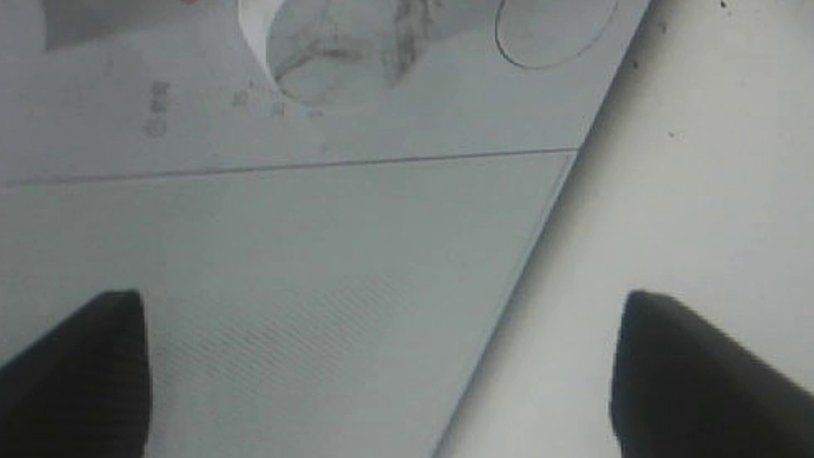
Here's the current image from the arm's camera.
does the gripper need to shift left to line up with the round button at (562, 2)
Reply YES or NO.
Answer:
NO
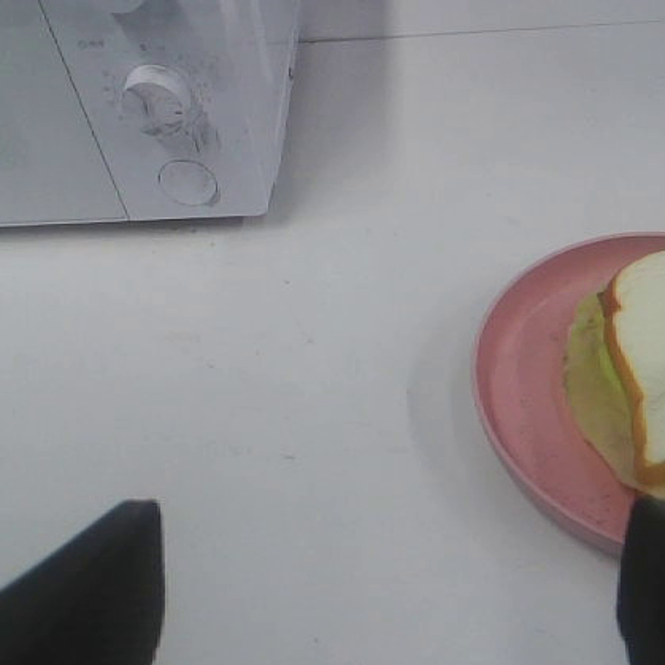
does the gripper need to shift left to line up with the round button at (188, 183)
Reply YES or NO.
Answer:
YES
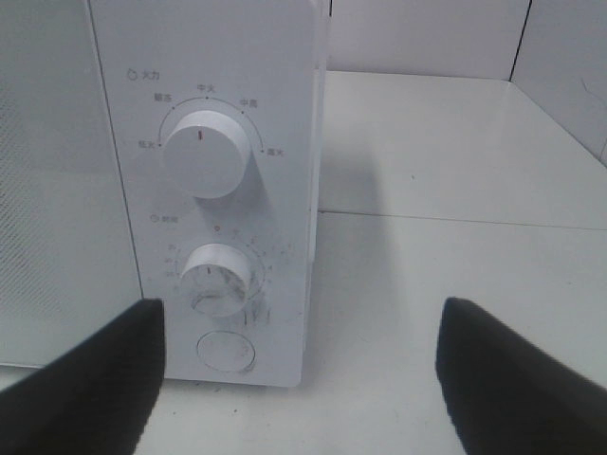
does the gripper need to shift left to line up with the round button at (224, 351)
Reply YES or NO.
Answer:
YES
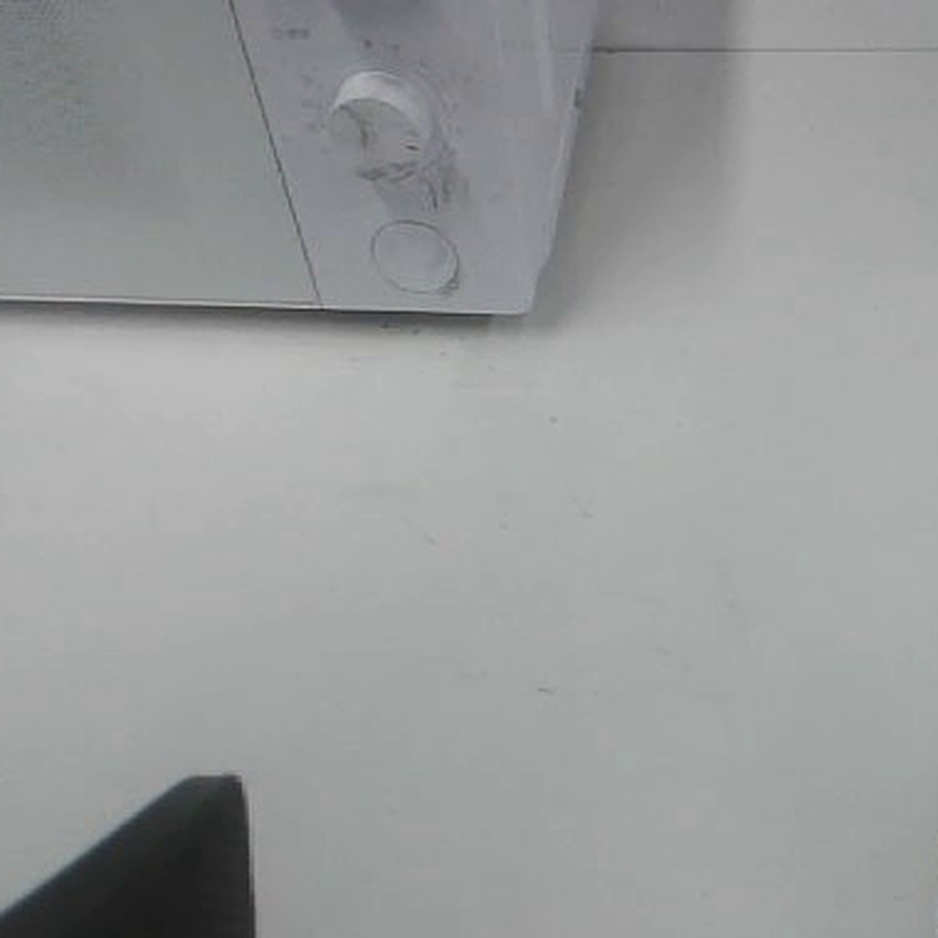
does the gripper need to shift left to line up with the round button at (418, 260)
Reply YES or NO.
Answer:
YES
